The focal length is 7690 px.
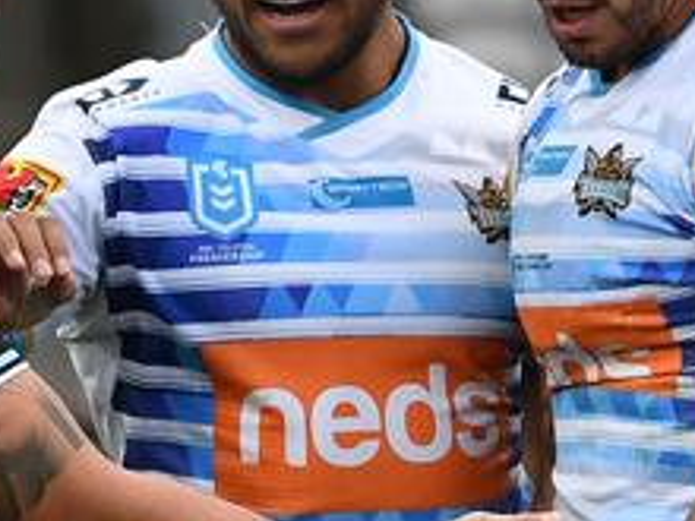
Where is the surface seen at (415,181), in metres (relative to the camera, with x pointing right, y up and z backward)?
(0.11, 0.12, -12.01)

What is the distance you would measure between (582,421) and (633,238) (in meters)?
0.37

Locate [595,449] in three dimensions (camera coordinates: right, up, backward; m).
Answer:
(0.35, -0.27, -10.83)

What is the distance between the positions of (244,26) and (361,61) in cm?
20

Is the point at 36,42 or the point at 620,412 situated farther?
the point at 36,42

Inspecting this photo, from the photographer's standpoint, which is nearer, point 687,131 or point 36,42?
point 687,131

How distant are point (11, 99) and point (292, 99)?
87.4 ft

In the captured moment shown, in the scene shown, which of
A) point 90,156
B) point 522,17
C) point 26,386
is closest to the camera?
point 26,386

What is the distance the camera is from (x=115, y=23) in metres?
38.5

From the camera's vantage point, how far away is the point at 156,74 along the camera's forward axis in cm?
1244

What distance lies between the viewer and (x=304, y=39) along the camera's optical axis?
1206cm

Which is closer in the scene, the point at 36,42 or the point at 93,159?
the point at 93,159

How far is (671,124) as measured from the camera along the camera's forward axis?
10.6 m

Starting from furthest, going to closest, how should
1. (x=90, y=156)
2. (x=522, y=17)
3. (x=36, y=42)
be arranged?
(x=36, y=42)
(x=522, y=17)
(x=90, y=156)

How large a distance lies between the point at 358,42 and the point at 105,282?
557 mm

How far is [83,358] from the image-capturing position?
40.9 ft

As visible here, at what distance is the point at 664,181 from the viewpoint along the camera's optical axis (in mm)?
10554

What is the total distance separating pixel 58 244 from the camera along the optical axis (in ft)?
37.7

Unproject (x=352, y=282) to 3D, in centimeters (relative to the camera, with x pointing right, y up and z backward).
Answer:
(1, -3, -1190)

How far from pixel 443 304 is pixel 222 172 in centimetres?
47

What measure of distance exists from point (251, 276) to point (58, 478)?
1.75 metres

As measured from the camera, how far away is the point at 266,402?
11.9m

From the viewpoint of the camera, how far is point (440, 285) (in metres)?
11.9
